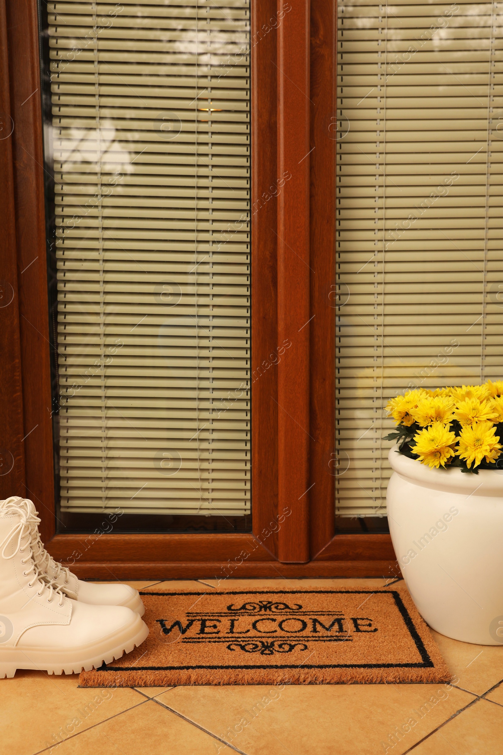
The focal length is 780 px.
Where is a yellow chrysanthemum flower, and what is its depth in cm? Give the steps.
Location: (434, 444)
Endpoints: (426, 464), (444, 424)
Size in pixels = sqrt((444 - 426)^2 + (464 - 424)^2) = 44 px
Physical size: about 7.0 cm
Depth = focal length * physical size / size in pixels = 780 * 7.0 / 44 = 124.1 cm
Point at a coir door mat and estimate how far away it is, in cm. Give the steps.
Location: (279, 640)
Endpoints: (80, 676), (430, 636)
Size in pixels = sqrt((430 - 80)^2 + (676 - 636)^2) = 352 px
Physical size: about 58.4 cm
Depth = focal length * physical size / size in pixels = 780 * 58.4 / 352 = 129.4 cm
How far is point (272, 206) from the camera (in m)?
1.51
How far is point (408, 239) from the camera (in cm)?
154.2
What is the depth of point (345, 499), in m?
1.59
